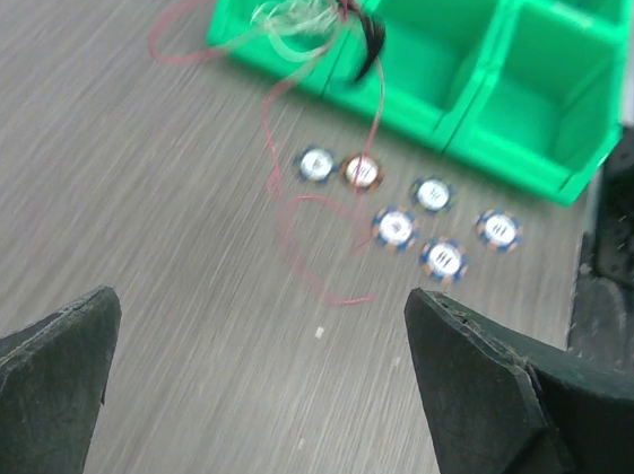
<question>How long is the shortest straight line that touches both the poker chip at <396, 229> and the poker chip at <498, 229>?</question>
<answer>roughly 0.059 m</answer>
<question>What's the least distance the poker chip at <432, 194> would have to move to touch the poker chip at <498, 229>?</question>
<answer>roughly 0.027 m</answer>
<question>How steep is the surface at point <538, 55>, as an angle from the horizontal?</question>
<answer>roughly 86°</answer>
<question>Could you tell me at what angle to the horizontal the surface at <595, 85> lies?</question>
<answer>roughly 87°</answer>
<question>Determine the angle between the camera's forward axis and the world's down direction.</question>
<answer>roughly 30°</answer>
